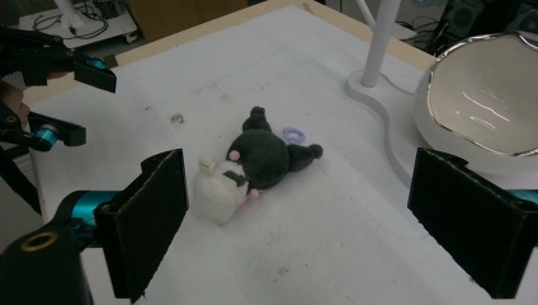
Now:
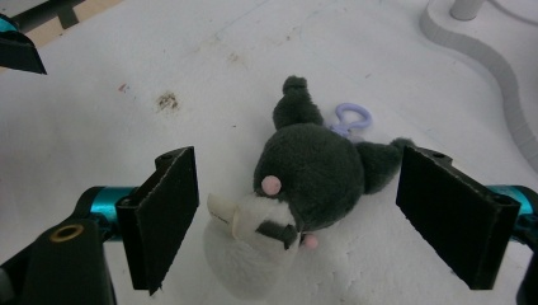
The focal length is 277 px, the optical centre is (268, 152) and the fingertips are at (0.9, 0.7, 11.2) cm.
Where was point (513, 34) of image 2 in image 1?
[394, 97]
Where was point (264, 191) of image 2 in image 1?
[230, 157]
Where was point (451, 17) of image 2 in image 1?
[361, 84]
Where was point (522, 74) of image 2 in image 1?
[393, 119]
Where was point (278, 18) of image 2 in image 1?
[257, 76]
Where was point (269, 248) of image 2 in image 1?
[229, 183]
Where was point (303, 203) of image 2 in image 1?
[250, 166]
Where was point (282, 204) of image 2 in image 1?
[238, 165]
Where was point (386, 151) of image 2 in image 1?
[304, 149]
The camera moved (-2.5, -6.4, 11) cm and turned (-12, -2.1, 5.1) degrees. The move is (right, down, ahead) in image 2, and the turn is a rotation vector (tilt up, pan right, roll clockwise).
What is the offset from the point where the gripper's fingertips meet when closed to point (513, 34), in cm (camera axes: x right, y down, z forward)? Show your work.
In image 1: (394, 97)
Lens distortion: small
Without the rotation = (394, 97) rotated by (12, 2.1, -5.1) degrees = (408, 19)
Disparity in x = 408 − 513 = -105 px
Pixels from centre = 408 − 268 = 140 px
Depth = (focal length × move right − pixels from centre × move ahead) ÷ disparity = (277 × (-2.5) − 140 × 11) ÷ (-105) = (-692.5 − 1540) ÷ (-105) = -2232.5 ÷ (-105) = 21.3 cm
Right of the camera ≈ 19.0 cm
Down from the camera ≈ -9.0 cm
From the fingertips = (right, down, depth) − fingertips = (19.0, -9.0, 21.3) − (0.9, 0.7, 11.2) = (18.1, -9.7, 10.1) cm
Is that point where the fingertips would close? no
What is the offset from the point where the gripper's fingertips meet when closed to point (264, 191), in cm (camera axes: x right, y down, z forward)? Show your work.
In image 1: (230, 157)
Lens distortion: small
Without the rotation = (230, 157) rotated by (12, 2.1, -5.1) degrees = (238, 101)
Disparity in y = 101 − 191 = -90 px
Pixels from centre = 101 − 152 = -51 px
Depth = (focal length × move down − pixels from centre × move ahead) ÷ disparity = (277 × (-6.4) − (-51) × 11) ÷ (-90) = (-1772.8 − (-561)) ÷ (-90) = -1211.8 ÷ (-90) = 13.5 cm
Right of the camera = (x − centre x) × depth ÷ focal length = (264 − 268) × 13.5 ÷ 277 = -0.2 cm
Down from the camera = (y − centre y) × depth ÷ focal length = (191 − 152) × 13.5 ÷ 277 = 1.9 cm
From the fingertips = (right, down, depth) − fingertips = (-0.2, 1.9, 13.5) − (0.9, 0.7, 11.2) = (-1.1, 1.2, 2.3) cm
Is that point where the fingertips would close? no
